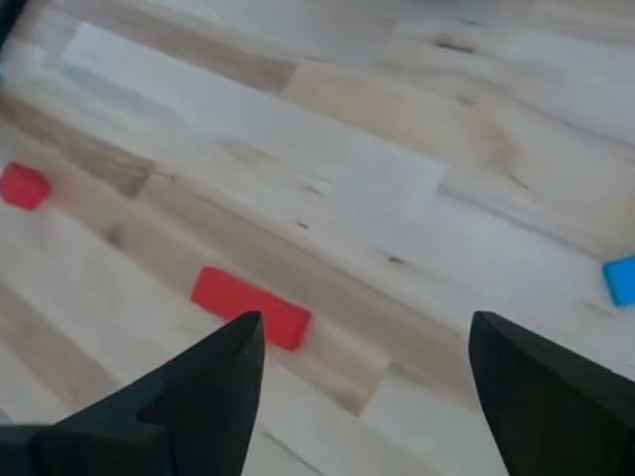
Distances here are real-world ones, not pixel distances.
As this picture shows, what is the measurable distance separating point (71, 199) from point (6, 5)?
10.91 inches

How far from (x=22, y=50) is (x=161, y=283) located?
0.351 meters

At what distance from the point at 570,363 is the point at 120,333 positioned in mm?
384

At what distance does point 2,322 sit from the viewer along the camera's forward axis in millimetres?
452

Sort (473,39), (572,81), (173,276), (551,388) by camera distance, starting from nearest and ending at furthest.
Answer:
(551,388), (572,81), (473,39), (173,276)

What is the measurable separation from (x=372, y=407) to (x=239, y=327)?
233mm

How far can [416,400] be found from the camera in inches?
11.54

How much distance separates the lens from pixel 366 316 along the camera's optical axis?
1.044ft

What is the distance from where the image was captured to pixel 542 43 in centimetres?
31.6

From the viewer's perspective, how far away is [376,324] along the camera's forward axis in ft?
1.031

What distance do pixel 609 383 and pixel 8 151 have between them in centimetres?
58.6

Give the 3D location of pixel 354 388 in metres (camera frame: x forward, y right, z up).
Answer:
(0.310, 0.024, -0.099)

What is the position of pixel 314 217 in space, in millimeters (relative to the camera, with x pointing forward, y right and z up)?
(351, -2, 15)

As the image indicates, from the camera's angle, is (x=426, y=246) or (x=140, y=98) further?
(x=140, y=98)

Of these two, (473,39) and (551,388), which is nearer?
(551,388)

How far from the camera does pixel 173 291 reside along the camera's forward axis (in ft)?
1.261

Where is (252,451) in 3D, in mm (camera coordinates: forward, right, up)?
(327, -45, -149)

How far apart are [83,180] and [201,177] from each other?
13.7 centimetres

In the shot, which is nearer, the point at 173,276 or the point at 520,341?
the point at 520,341

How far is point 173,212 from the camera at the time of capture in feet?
1.322

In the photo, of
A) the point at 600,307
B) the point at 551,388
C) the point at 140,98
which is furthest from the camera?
the point at 140,98

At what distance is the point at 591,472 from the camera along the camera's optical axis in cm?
6.3

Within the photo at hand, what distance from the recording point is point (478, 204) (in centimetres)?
30.8
